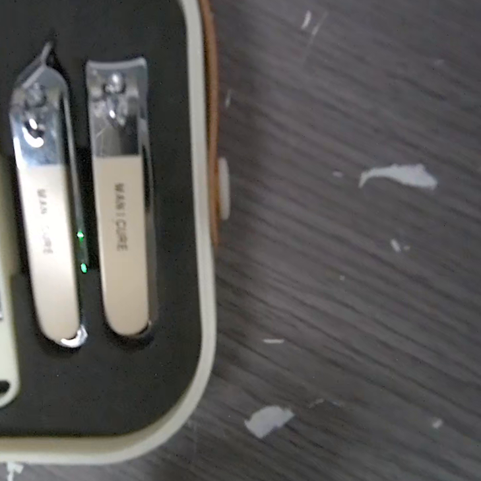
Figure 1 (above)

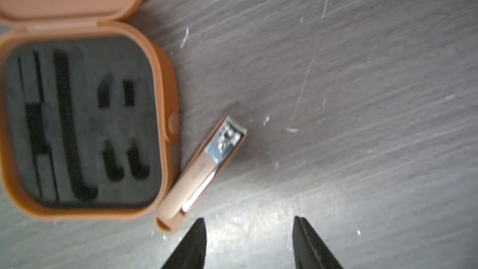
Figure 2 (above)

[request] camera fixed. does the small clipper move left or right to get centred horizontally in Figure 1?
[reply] Right.
